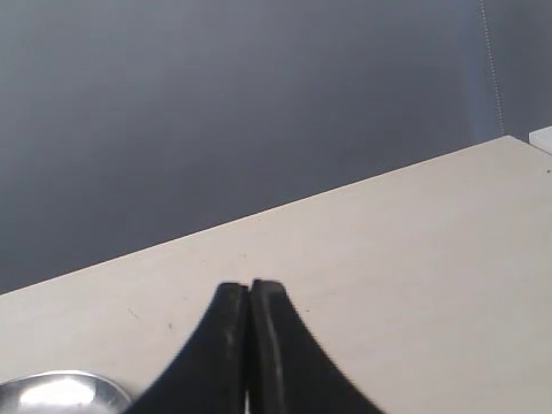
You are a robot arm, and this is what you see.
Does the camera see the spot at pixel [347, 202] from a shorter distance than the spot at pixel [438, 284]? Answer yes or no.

no

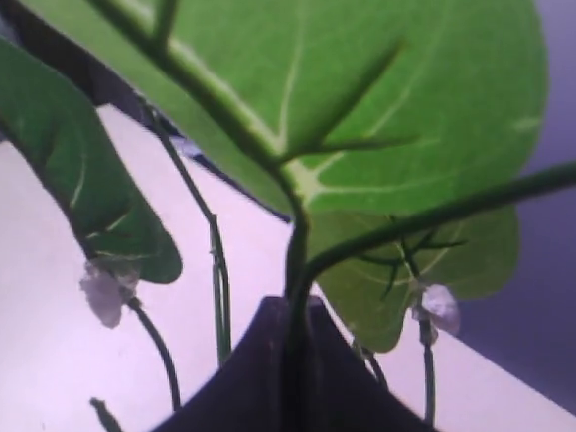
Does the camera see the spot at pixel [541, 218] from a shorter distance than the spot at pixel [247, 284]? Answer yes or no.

no

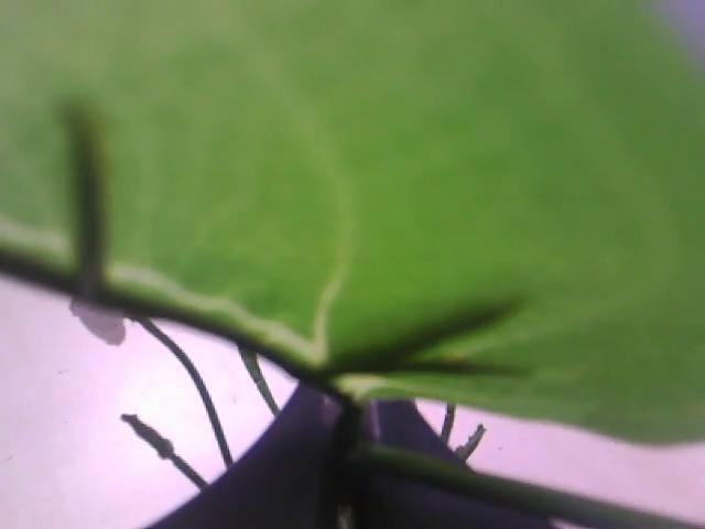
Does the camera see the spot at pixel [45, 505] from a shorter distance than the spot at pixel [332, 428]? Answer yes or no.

no

